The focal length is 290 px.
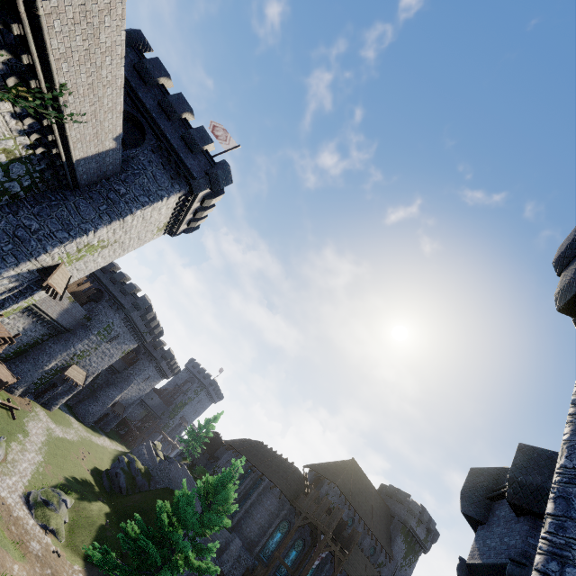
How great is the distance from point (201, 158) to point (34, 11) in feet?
42.0

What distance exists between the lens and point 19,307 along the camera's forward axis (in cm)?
2112

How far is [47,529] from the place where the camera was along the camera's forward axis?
68.1 ft

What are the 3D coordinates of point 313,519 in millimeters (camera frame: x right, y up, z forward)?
(2517, -22745, 28266)

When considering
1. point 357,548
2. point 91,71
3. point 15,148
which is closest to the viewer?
point 91,71

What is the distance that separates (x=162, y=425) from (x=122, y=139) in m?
72.7

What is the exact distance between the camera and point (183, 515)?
14430mm

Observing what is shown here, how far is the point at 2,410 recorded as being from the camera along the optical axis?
27750 millimetres

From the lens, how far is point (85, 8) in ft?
27.8

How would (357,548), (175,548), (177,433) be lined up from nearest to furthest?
(175,548)
(357,548)
(177,433)

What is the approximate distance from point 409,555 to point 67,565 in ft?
152

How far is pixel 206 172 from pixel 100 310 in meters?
28.5

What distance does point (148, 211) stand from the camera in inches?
771

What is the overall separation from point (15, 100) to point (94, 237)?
8.64m

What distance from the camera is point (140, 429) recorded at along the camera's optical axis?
68562 mm

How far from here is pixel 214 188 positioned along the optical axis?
21.1 metres

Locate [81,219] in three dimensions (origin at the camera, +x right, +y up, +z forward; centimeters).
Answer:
(-1191, 397, 1661)

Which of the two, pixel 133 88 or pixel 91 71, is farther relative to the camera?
pixel 133 88

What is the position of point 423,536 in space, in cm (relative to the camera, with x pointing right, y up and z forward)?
(2099, -3856, 4462)

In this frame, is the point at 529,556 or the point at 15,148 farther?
the point at 15,148

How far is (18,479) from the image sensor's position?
22328 mm

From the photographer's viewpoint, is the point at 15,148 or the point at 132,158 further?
the point at 132,158

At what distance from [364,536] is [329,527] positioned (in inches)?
761
